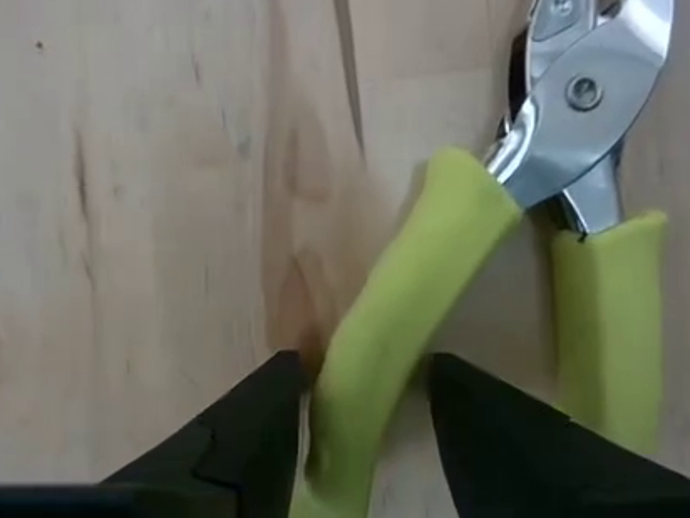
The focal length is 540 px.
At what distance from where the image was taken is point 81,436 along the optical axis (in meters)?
0.105

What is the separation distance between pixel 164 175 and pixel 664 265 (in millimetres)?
99

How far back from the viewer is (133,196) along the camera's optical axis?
103mm

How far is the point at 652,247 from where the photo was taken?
0.096 meters

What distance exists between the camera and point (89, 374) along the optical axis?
0.341 ft

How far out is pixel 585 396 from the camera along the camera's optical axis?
10.0cm

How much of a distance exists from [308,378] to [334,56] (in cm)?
6.2

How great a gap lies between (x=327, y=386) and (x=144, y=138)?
0.058 metres

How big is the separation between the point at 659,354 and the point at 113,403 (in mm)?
103

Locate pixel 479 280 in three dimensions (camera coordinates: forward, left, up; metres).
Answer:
(0.107, -0.026, -0.004)

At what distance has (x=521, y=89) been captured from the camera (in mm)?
96

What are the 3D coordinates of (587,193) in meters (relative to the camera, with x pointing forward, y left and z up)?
(0.096, -0.041, 0.011)

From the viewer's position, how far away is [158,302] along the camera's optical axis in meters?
0.104

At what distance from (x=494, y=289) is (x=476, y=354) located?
13 mm

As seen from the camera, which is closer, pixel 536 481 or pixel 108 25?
pixel 536 481

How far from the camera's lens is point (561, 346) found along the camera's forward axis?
10.5 centimetres

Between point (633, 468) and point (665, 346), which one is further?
point (665, 346)

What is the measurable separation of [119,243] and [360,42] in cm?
6.0

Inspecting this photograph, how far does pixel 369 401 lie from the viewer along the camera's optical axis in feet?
0.304

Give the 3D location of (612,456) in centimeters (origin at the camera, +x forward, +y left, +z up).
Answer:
(6.5, -3.2, -2.4)
